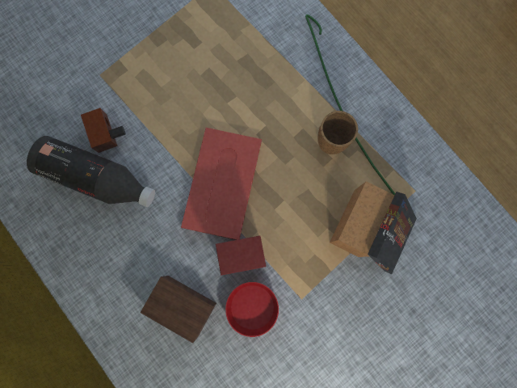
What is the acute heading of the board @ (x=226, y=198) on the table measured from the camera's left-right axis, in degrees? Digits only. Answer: 78
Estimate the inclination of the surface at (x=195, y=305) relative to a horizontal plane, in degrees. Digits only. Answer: 0
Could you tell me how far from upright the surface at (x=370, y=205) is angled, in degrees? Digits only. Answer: 90
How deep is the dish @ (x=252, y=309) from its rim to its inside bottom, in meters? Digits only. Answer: 0.028
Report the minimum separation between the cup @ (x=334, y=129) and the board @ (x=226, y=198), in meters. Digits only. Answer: 0.094
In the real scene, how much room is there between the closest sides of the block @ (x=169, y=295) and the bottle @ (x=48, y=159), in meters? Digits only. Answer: 0.112
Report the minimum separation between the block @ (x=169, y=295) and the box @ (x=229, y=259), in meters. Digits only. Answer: 0.048
